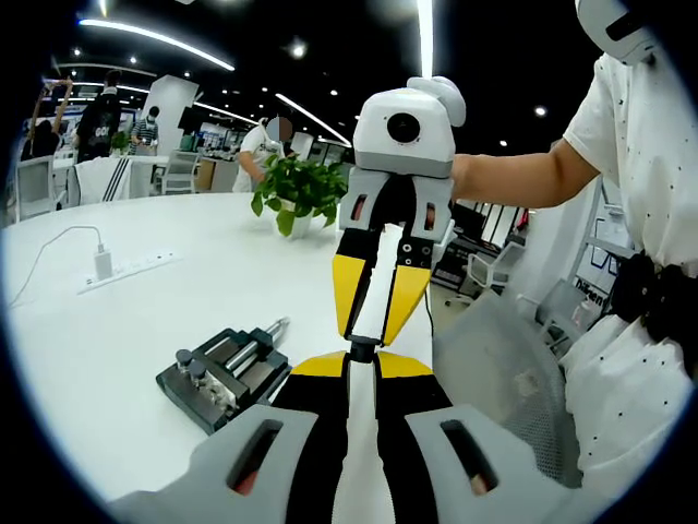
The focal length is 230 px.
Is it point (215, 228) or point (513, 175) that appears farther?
point (215, 228)

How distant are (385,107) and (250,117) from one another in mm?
6883

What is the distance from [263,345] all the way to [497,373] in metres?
0.331

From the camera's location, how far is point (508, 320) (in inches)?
12.64

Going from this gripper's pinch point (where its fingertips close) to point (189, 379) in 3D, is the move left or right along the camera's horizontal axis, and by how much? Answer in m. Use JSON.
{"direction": "left", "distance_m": 0.172}

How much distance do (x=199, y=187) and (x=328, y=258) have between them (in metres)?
4.631

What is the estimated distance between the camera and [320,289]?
0.532 metres

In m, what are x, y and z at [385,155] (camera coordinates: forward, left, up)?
(0.160, -0.021, 0.074)

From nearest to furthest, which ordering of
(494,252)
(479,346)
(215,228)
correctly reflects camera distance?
(479,346) < (215,228) < (494,252)

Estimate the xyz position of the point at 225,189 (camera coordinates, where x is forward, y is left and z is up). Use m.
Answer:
(4.366, 2.927, 1.456)

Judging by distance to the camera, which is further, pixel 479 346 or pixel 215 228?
pixel 215 228

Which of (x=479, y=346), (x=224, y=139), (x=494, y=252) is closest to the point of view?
(x=479, y=346)

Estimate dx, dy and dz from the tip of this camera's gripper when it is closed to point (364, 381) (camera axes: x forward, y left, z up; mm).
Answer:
(188, -8, -128)

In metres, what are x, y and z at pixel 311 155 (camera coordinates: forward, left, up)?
(5.525, 1.192, 2.587)

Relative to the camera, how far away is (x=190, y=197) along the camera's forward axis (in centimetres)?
91.8

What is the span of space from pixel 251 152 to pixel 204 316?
1.584 metres

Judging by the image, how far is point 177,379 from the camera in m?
0.152

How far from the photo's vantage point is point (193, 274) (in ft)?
1.293

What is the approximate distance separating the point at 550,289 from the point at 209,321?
2.357 metres

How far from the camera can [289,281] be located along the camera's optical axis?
0.520 metres

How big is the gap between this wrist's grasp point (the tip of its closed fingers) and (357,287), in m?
0.045

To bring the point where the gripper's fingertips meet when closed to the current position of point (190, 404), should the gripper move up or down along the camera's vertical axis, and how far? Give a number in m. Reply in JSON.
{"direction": "down", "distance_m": 0.081}

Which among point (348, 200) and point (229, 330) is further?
point (229, 330)

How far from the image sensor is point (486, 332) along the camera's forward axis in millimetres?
339

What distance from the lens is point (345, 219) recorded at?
0.163m

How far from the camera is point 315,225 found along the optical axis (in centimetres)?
110.1

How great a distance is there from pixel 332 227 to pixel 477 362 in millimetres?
972
